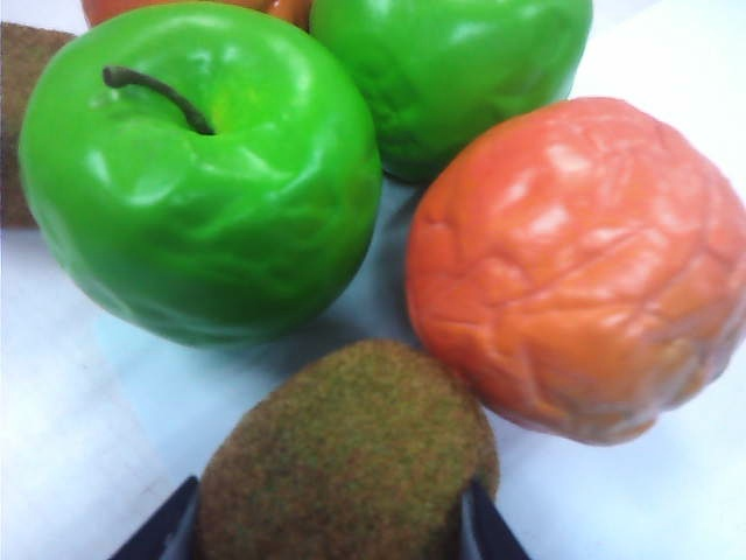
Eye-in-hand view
If the orange @ [576, 251] were reflected across the gripper in the camera view, which side of the gripper would it end up on, left or right?
Options: left | right
-> left
If the kiwi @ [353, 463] and the orange @ [576, 251] traded places, would the kiwi end up to the left or right of the orange @ [576, 251]?
Options: left | right
-> right
If the robot must leave behind whichever item appears nearer the bottom of the photo, which of the kiwi or the orange @ [576, 251] does it take?
Options: the orange | the kiwi
-> the orange
